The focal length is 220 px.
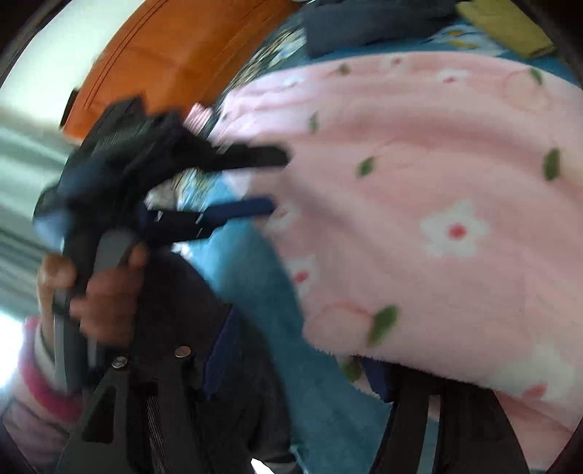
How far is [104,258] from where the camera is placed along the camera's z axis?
114 millimetres

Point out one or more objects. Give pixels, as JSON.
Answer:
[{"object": "orange wooden headboard", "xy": [175, 58]}]

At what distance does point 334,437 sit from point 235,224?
0.26 metres

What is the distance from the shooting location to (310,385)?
153 millimetres

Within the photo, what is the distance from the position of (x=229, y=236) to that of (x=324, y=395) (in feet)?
0.73

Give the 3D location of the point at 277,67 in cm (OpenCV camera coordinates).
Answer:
(-2.9, -42.7, 38.9)

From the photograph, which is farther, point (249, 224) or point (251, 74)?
point (251, 74)

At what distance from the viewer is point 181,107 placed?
67.7 centimetres

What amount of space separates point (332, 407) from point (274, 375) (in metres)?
0.07

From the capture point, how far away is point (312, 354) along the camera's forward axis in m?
0.16

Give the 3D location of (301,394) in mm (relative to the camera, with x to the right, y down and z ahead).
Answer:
(9, 116, 155)

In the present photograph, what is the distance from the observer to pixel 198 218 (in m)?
0.18

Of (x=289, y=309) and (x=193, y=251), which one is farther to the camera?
(x=193, y=251)

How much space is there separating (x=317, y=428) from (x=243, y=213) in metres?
0.19

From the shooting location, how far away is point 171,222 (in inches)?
6.86

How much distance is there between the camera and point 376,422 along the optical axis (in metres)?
0.10

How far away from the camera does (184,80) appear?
2.001 feet

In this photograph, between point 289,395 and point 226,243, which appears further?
point 226,243
